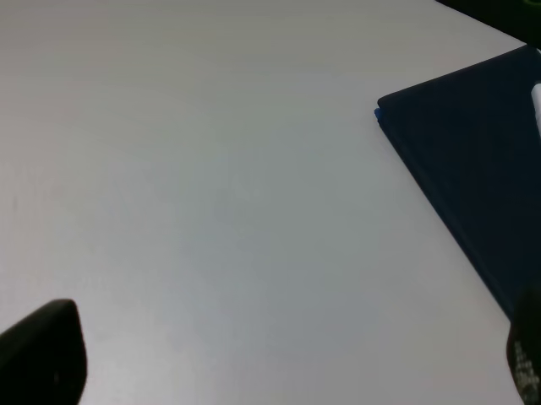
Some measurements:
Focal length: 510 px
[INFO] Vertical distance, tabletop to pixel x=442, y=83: 0.015m
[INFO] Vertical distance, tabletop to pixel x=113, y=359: 0.000m
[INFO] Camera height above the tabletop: 0.352m
